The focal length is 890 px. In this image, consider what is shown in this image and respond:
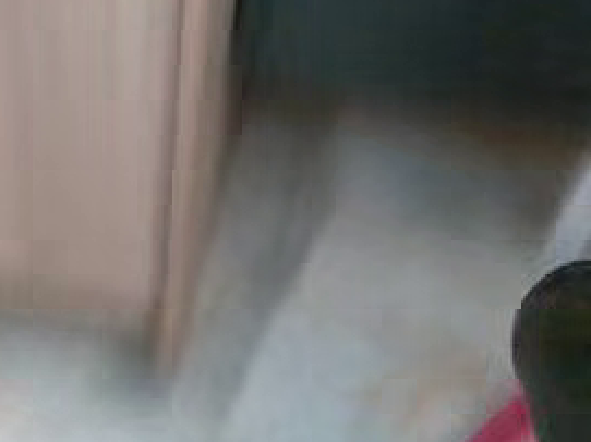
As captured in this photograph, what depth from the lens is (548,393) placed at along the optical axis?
0.099 metres

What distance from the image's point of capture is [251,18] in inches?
26.96

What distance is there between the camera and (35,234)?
641mm

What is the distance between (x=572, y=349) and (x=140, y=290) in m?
0.604

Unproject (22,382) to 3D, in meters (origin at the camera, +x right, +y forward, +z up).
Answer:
(-0.238, 0.734, -0.141)

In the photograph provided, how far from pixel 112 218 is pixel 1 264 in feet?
0.390

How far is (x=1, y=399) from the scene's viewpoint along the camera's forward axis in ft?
2.352

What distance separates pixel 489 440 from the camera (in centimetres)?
60.6

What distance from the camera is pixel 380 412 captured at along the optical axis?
2.573 feet

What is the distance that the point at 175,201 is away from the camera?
601mm

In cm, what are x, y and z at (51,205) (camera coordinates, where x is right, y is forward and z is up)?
(-17.7, 61.8, 1.1)

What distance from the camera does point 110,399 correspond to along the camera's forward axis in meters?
0.740

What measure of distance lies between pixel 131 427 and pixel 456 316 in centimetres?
33.6

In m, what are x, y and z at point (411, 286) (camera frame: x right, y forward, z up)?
(0.109, 0.887, -0.066)

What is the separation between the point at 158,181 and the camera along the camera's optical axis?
1.934ft

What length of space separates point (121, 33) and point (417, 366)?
453mm
